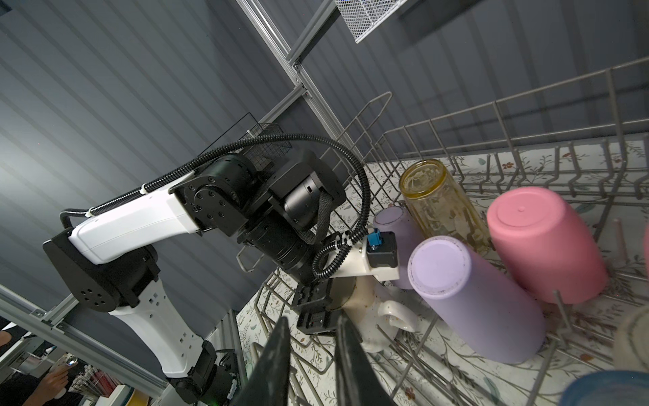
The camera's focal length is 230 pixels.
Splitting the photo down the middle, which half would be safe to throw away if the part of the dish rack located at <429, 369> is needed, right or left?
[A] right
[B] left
B
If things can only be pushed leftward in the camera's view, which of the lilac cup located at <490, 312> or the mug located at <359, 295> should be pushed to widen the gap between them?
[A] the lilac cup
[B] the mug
B
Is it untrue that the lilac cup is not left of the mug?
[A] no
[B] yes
A
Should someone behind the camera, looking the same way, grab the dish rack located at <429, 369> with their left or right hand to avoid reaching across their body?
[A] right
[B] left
A
